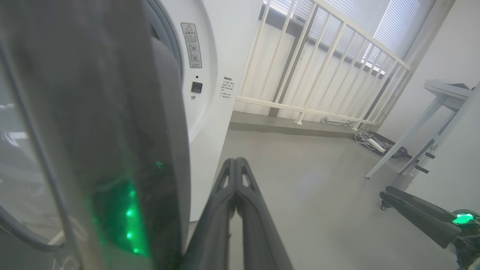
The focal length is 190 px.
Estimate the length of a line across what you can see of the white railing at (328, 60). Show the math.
True size ~ 76.9 cm
Opposite edges: (309, 113), (345, 16)
Size in pixels = sqrt((345 - 309)**2 + (113 - 16)**2) = 103 px
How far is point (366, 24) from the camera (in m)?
1.492
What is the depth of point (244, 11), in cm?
34.4
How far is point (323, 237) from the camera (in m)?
0.700
